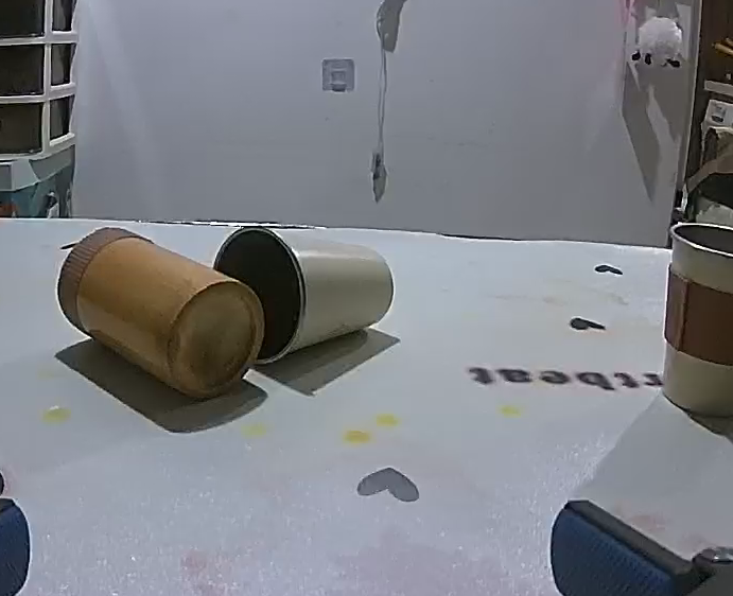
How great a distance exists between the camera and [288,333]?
476 millimetres

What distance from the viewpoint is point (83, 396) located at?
1.378 ft

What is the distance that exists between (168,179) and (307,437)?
1065mm

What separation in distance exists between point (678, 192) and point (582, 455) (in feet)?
3.87

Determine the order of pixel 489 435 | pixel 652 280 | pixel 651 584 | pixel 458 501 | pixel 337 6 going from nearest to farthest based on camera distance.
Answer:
1. pixel 651 584
2. pixel 458 501
3. pixel 489 435
4. pixel 652 280
5. pixel 337 6

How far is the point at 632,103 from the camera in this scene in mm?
1369

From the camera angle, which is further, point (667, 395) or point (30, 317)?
point (30, 317)

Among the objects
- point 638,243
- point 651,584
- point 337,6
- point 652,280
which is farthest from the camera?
point 638,243

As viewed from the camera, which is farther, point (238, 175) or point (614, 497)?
point (238, 175)

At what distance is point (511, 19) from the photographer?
1314mm

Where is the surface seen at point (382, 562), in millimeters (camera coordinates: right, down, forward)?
(8, 106, 307)

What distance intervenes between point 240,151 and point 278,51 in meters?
0.19

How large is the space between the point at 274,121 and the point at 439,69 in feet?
0.99

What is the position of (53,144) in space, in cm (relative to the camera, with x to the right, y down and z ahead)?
(-50.4, -25.3, 120.2)

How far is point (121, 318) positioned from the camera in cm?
42.3

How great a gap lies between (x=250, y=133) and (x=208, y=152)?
83 mm

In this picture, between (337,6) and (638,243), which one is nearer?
(337,6)

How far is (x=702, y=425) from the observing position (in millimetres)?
443

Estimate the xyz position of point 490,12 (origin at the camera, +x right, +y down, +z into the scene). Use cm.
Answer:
(22.3, -49.6, 130.9)

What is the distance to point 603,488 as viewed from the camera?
0.37 metres

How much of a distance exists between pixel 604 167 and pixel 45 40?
983 millimetres

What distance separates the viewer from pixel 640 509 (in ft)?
1.16

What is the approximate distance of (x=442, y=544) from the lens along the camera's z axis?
321 millimetres
